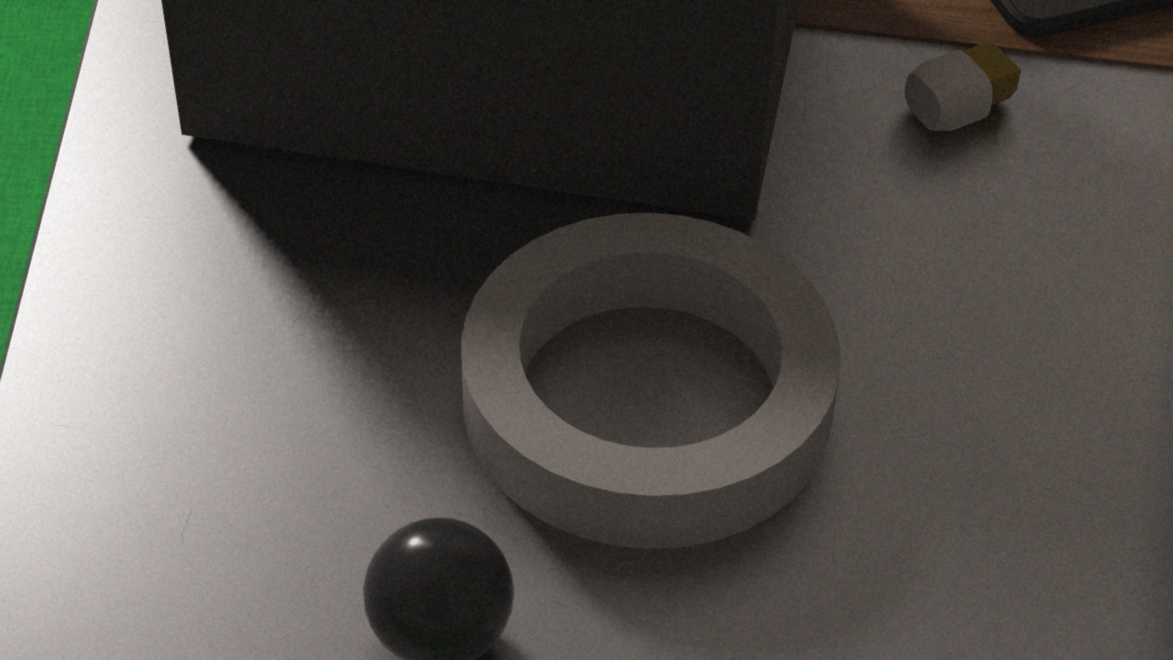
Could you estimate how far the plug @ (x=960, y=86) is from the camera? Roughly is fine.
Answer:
The camera is 741 millimetres from the plug @ (x=960, y=86).
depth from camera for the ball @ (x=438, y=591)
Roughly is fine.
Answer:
The camera is 579 millimetres from the ball @ (x=438, y=591).
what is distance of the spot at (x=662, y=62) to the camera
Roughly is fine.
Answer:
It's roughly 680 millimetres from the lens.
